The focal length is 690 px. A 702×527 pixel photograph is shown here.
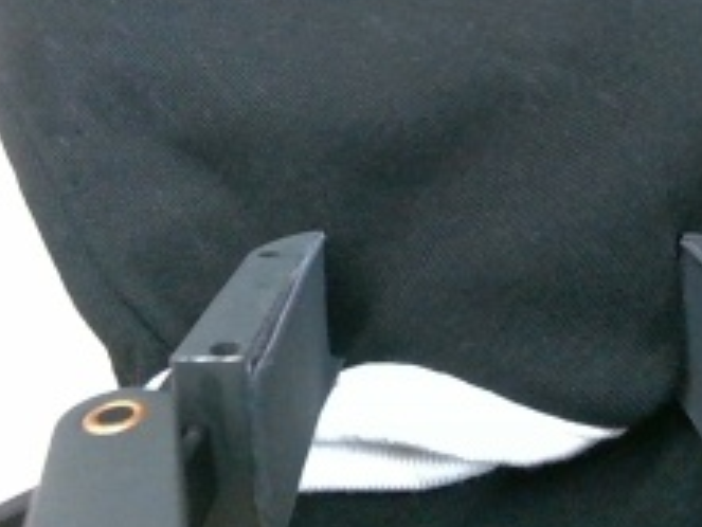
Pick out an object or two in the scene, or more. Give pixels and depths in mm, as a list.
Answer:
- white strip (439, 426): 108 mm

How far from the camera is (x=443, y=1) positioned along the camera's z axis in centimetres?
14.3

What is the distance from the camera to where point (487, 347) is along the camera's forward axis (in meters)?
0.110

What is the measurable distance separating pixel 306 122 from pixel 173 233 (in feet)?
0.098

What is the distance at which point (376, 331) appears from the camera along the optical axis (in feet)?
0.384

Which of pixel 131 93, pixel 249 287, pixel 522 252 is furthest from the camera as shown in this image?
pixel 131 93

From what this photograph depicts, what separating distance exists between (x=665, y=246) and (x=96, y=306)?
0.094 metres

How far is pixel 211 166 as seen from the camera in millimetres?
129

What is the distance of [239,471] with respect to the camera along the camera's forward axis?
0.076 m

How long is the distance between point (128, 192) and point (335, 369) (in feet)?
0.159

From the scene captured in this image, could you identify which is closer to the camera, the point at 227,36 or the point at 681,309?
the point at 681,309

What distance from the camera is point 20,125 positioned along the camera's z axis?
13.6 centimetres

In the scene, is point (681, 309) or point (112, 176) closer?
point (681, 309)

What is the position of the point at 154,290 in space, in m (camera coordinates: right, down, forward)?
(-0.031, 0.004, 0.117)

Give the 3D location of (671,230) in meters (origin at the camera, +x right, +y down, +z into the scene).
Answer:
(0.055, -0.006, 0.112)

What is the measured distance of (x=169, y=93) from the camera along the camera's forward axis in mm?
135

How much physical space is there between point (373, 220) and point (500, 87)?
0.115ft

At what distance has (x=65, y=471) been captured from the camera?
6.4 centimetres
